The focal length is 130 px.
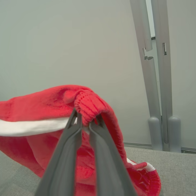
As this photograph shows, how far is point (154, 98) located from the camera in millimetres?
478

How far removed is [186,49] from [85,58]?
0.948 ft

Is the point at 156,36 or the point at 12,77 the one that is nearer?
the point at 156,36

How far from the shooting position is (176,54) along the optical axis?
38.9 cm

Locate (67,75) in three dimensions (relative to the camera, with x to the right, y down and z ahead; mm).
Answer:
(-119, -88, 526)

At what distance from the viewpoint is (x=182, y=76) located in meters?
0.41

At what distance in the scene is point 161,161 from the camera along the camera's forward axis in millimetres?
299

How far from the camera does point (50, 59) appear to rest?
1.670 feet

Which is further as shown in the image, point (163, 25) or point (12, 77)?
point (12, 77)

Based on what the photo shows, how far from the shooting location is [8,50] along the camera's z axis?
0.54 m

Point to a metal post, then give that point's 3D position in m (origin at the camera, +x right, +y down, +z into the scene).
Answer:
[165, 82], at (0.205, -0.048, 0.438)

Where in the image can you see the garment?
[37, 106]

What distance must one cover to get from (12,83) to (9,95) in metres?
0.10

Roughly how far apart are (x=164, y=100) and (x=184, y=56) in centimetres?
14.9

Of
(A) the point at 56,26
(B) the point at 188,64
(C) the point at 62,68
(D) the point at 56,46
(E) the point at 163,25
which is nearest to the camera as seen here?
(E) the point at 163,25

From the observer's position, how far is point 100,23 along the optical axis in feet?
1.30

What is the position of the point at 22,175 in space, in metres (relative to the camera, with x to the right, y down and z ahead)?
(-0.186, 0.193, 0.312)

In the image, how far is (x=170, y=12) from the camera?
343mm

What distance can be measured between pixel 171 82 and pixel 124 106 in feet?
0.56
